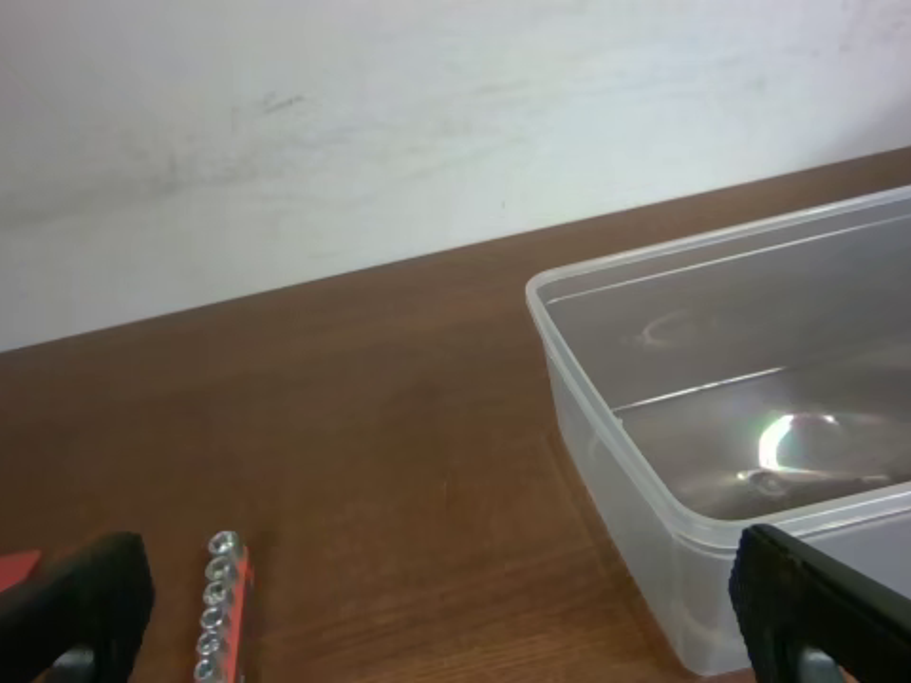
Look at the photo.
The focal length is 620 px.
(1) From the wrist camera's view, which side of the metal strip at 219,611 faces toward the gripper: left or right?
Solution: right
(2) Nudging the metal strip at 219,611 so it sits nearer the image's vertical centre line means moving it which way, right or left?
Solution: right
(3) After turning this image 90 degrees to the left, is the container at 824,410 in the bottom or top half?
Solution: top
